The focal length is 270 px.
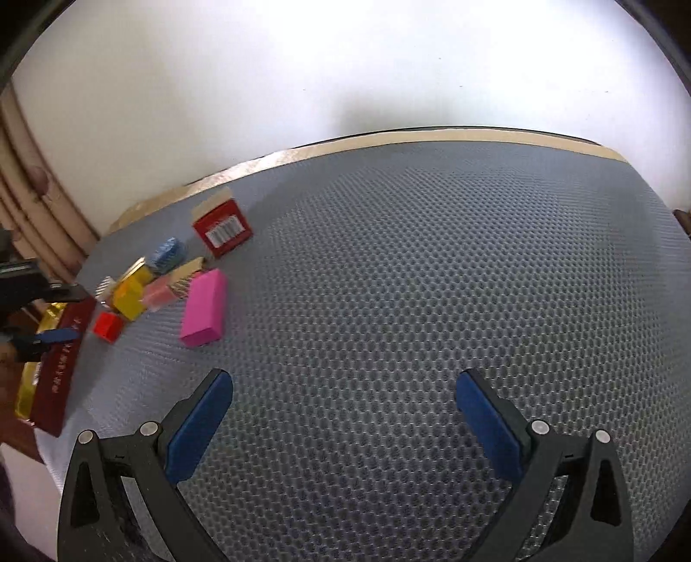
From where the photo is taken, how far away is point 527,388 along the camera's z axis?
8.4cm

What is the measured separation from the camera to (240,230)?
20.2cm

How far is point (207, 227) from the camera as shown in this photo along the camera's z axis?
0.185 m

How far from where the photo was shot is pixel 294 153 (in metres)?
0.331

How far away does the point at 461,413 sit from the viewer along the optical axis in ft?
0.293

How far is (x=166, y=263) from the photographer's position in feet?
0.740

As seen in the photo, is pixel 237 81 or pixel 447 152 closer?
pixel 447 152

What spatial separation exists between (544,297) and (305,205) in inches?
7.36

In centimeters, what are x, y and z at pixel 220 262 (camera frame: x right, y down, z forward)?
(-10.1, -2.3, 20.1)

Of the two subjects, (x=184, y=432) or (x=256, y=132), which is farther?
(x=256, y=132)

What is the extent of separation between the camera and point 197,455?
0.067 m

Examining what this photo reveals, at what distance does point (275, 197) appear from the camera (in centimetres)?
24.7

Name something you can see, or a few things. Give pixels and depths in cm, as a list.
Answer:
- pink block (204, 307): 15.3 cm
- red barcode box (223, 227): 19.2 cm

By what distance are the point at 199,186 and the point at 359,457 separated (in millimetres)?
469

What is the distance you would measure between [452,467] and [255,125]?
47.4cm

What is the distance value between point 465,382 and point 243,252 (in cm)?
17.8

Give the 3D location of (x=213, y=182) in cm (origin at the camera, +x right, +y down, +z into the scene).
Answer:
(-21.6, -17.8, 37.8)

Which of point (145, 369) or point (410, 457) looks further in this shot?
point (145, 369)
